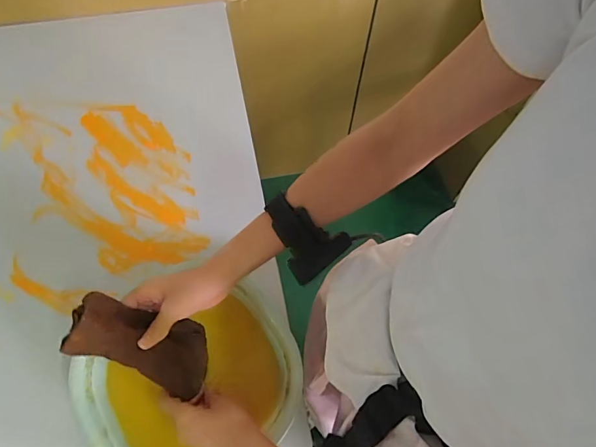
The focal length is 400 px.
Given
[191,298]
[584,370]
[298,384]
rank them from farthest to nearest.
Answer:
[298,384] > [191,298] > [584,370]

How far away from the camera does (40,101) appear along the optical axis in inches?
28.61

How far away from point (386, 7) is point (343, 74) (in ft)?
0.721

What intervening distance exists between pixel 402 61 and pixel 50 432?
1.150m

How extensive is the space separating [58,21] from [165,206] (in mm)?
541

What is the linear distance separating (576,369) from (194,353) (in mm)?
367

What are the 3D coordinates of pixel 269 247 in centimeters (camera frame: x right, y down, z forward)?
(-2.9, 2.4, 40.6)

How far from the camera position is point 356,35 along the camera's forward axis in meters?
1.113

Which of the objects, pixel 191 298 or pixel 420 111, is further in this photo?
pixel 191 298

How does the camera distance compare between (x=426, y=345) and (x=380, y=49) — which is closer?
(x=426, y=345)

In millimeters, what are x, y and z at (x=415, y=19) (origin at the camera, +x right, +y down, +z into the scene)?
(301, -526, 1053)

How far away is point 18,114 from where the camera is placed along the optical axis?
0.721m

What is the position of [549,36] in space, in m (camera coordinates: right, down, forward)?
(0.127, -0.095, 0.211)

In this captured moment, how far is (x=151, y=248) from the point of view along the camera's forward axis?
24.00 inches

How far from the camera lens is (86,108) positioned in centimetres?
72.4

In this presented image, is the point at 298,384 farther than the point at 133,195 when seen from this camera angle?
No

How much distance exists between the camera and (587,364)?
6.51 inches

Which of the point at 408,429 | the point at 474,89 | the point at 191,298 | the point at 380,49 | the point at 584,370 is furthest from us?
the point at 380,49

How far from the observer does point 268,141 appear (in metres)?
1.213

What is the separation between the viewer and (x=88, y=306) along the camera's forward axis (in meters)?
0.374

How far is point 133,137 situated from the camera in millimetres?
717

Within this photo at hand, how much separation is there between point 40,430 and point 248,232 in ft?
1.282

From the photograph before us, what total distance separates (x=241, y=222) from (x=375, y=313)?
0.981ft
